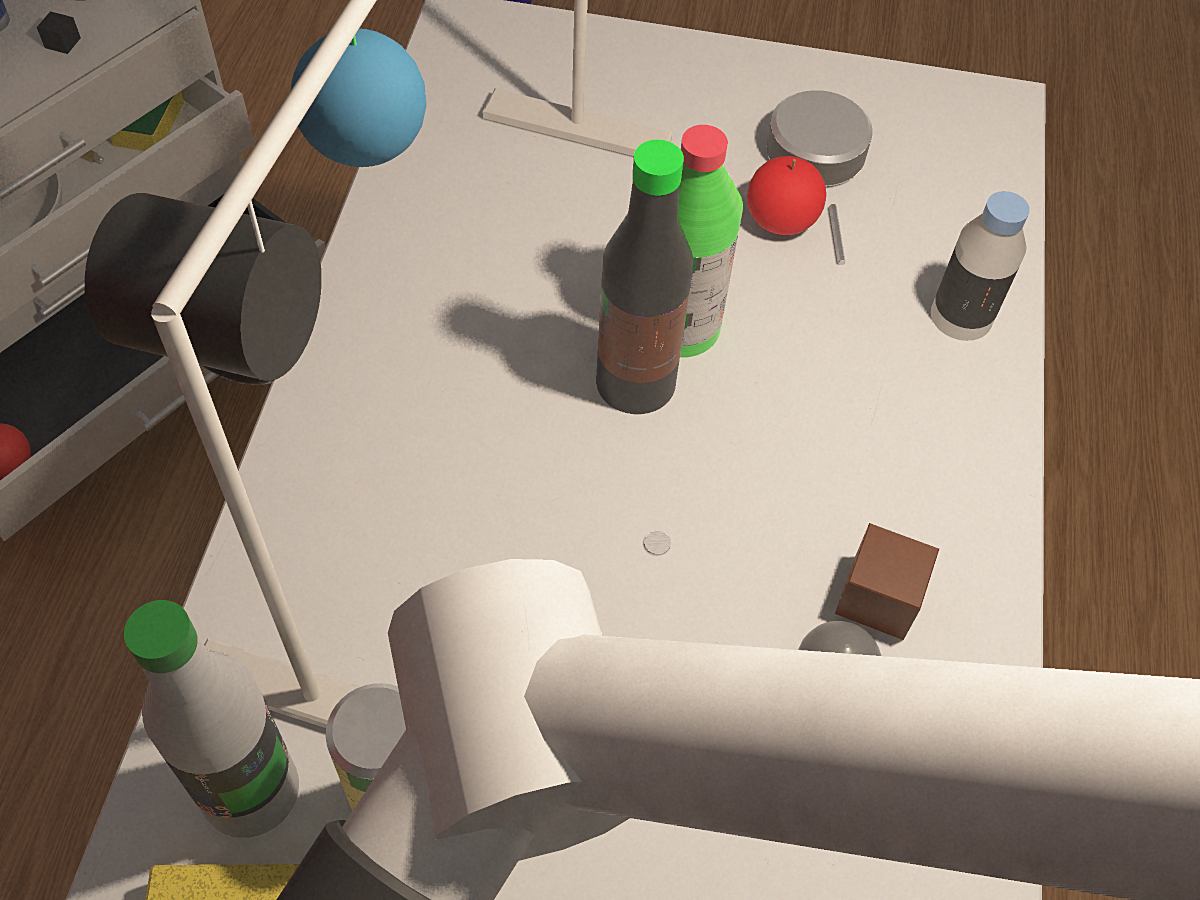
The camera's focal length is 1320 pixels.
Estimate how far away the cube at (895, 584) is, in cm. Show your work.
Actual size ≈ 4.9 cm
Edges: (851, 568), (924, 595)
Apparent size = √((924 − 851)² + (595 − 568)²) = 78 px
Depth = focal length × actual size / apparent size = 1320 × 4.9 / 78 = 82.9 cm
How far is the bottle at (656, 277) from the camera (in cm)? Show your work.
Actual size ≈ 5.8 cm
Edges: (602, 273), (690, 280)
Apparent size = √((690 − 602)² + (280 − 273)²) = 88 px
Depth = focal length × actual size / apparent size = 1320 × 5.8 / 88 = 87.0 cm
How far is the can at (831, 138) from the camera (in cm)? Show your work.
Actual size ≈ 8.6 cm
Edges: (773, 111), (866, 155)
Apparent size = √((866 − 773)² + (155 − 111)²) = 103 px
Depth = focal length × actual size / apparent size = 1320 × 8.6 / 103 = 110.2 cm
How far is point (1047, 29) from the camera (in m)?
2.599
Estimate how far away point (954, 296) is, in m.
0.988
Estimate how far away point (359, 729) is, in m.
0.693
